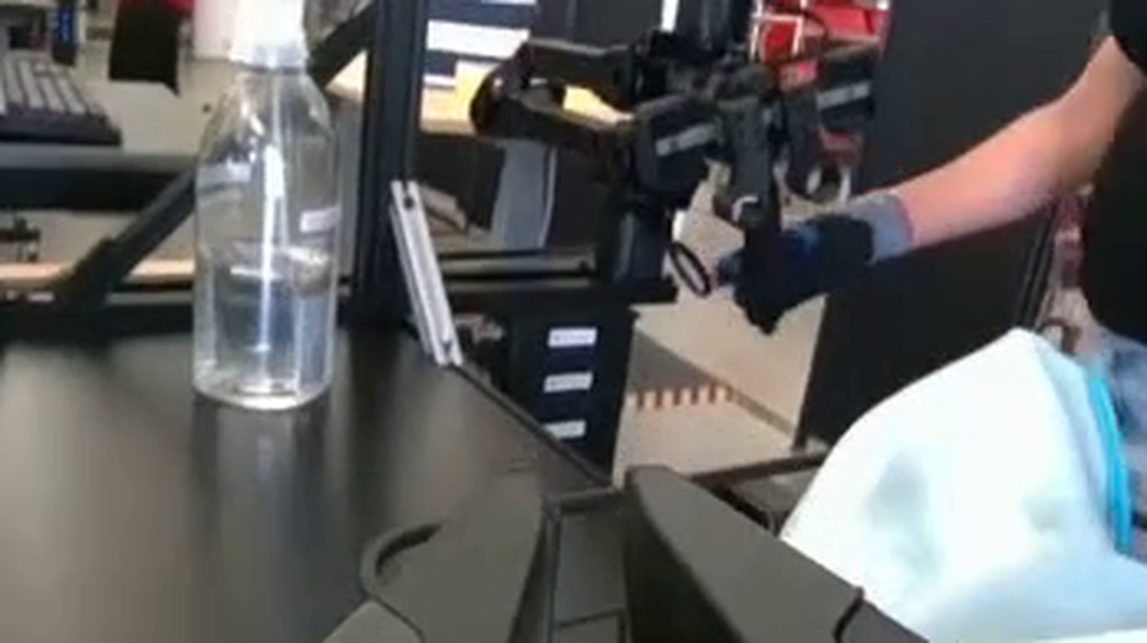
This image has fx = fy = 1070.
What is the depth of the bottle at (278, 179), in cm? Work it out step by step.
Actual size ≈ 8.1 cm
Edge pixels: (196, 179), (337, 179)
Size in pixels = 337 - 196 = 141 px
Distance = focal length · actual size / size in pixels = 1070 · 8.1 / 141 = 61.5 cm
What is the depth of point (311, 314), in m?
0.637
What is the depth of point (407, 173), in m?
0.799
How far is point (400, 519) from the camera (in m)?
0.520
